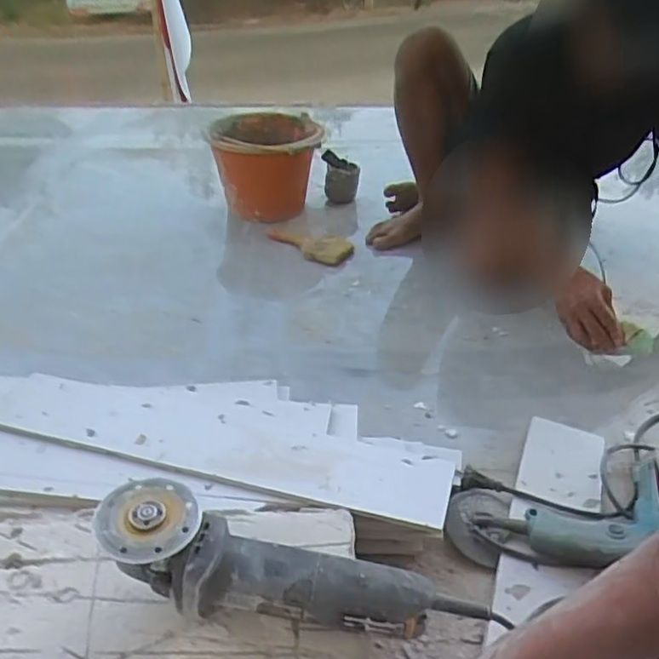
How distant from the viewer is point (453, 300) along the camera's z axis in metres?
1.258

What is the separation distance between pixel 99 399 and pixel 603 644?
645 mm

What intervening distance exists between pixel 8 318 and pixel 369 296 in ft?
2.153

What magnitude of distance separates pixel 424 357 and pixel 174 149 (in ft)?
3.868

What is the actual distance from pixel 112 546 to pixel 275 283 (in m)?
0.834

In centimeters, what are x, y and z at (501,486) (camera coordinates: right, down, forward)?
(21.2, 19.4, 75.9)

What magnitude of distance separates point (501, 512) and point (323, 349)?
41.5cm

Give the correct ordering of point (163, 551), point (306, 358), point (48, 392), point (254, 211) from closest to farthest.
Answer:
1. point (163, 551)
2. point (48, 392)
3. point (306, 358)
4. point (254, 211)

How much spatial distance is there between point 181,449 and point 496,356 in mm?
556

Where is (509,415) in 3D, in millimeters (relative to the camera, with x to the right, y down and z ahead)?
(265, 127, 904)

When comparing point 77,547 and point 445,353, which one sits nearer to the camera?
point 77,547

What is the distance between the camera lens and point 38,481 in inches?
27.36

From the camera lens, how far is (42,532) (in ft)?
1.987

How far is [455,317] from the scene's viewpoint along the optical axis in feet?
3.676

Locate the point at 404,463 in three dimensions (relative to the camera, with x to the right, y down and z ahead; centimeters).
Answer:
(8.8, 15.6, 71.2)

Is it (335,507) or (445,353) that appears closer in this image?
(335,507)

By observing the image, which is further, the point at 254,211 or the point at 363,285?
the point at 254,211

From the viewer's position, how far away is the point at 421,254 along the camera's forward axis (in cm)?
136.3

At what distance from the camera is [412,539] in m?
0.680

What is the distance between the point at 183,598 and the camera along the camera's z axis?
0.502 metres

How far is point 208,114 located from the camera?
6.717 ft

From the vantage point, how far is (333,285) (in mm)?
1214

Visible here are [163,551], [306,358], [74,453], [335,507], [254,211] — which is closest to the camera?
[163,551]
